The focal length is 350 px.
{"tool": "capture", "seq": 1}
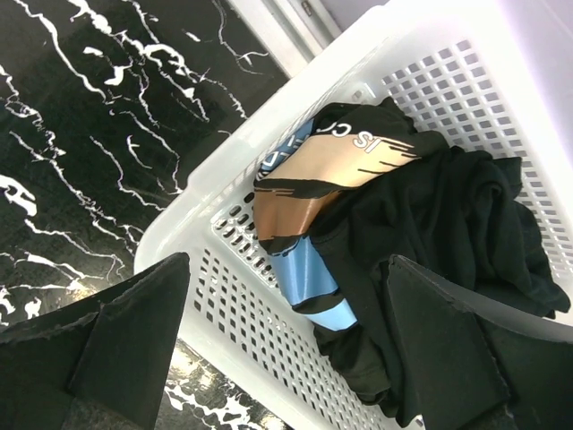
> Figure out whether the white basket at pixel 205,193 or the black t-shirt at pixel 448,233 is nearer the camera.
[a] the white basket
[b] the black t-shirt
a
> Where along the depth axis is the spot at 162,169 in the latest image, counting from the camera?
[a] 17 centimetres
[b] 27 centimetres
b
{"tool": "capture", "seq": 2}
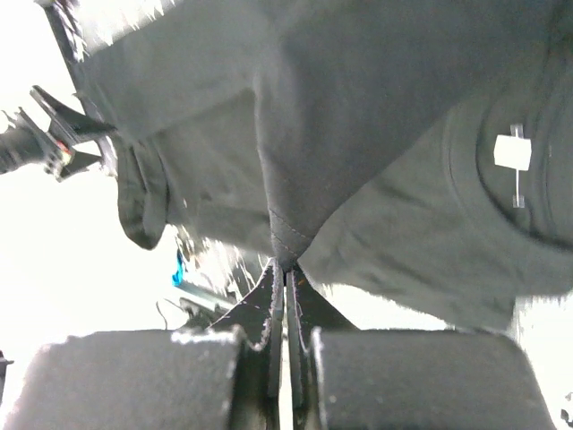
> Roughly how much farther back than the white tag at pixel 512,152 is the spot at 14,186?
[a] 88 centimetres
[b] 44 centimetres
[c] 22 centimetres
b
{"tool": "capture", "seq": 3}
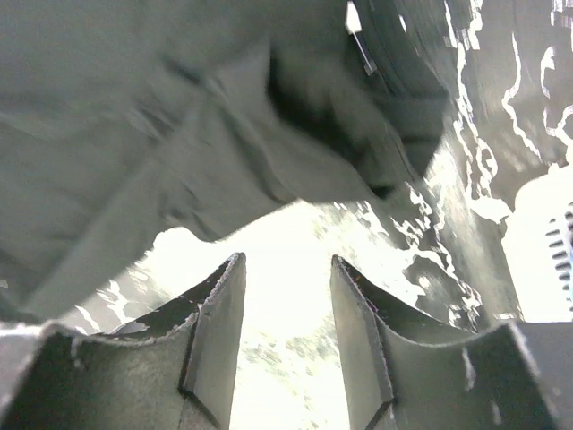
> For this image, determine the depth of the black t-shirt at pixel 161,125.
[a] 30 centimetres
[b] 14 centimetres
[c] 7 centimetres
a
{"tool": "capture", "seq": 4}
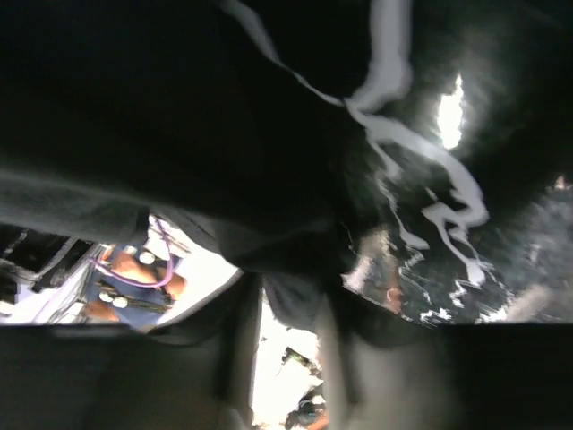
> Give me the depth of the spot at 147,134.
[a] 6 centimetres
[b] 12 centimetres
a
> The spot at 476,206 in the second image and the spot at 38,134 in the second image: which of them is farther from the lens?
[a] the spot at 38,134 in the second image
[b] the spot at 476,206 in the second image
a
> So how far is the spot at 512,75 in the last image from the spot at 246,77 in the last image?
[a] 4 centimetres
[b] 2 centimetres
a
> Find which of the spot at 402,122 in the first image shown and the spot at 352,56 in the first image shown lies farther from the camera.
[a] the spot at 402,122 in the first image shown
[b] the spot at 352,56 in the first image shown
a
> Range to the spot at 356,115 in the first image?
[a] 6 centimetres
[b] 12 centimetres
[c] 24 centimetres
c
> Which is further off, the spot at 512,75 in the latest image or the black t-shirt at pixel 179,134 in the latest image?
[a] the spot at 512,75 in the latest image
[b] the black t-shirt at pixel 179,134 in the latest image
b
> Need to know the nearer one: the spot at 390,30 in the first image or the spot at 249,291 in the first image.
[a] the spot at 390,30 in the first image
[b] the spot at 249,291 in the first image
a
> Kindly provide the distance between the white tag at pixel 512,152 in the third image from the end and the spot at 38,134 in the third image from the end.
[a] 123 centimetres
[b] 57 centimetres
b
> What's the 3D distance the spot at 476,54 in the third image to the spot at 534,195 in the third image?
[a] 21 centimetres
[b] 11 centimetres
b
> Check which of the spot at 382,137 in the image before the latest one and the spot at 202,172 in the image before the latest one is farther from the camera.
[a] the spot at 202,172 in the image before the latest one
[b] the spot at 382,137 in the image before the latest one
a
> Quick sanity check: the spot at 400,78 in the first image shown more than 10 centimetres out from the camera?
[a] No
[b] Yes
b
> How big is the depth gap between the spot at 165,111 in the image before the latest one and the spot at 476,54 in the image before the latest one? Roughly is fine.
6 centimetres
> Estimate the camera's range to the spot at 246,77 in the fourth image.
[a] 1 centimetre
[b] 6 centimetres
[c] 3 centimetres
b
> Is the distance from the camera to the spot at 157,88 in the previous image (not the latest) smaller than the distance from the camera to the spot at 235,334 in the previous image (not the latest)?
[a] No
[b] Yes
a
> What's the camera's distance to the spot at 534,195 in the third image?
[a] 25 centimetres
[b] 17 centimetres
a
